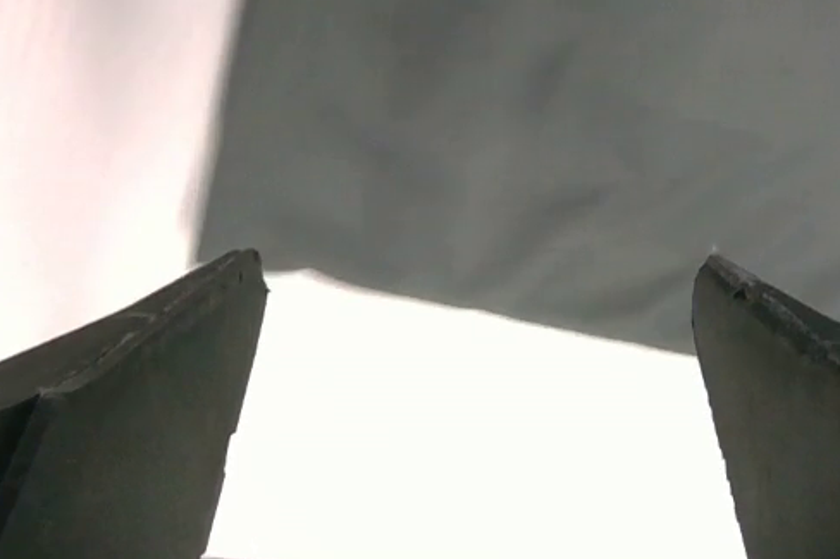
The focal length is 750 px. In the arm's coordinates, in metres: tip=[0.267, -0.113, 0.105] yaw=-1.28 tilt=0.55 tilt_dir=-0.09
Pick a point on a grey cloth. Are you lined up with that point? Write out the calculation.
Grey cloth: pixel (744, 11)
Where the gripper would land: (408, 144)
Gap right in the image ≈ 0.106 m
Gap up in the image ≈ 0.038 m
Image right, in the arm's axes = (cos(yaw), sin(yaw)) = (cos(-1.28), sin(-1.28)) = (0.287, -0.958)
Image up, in the arm's axes = (-sin(yaw), cos(yaw)) = (0.958, 0.287)
Move = gap right · image right + gap up · image up = 0.106 · (0.287, -0.958) + 0.038 · (0.958, 0.287) = (0.067, -0.091) m
Target = tip + move = (0.267, -0.113) + (0.067, -0.091) = (0.334, -0.204) m
Length of the move = √(0.067² + (-0.091)²) = 0.113 m
Lined up (within 0.02 m)? 0.113 ≥ 0.02, so no
